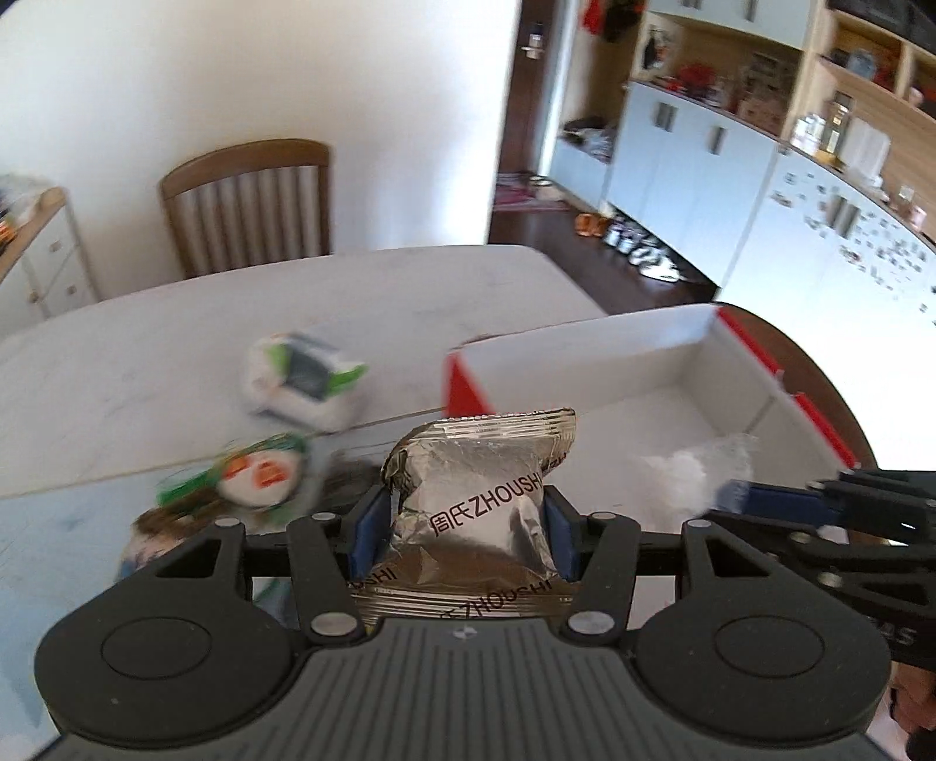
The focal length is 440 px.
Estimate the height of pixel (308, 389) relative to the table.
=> around 28 mm
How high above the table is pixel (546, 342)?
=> around 97 mm
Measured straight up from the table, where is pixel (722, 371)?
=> around 63 mm
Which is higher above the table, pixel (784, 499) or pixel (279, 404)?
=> pixel (784, 499)
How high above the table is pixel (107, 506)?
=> around 0 mm
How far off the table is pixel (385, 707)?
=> around 237 mm
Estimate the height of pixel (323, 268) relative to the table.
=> around 0 mm
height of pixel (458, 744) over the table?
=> around 241 mm
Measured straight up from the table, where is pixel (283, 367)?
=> around 44 mm
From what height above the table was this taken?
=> around 295 mm
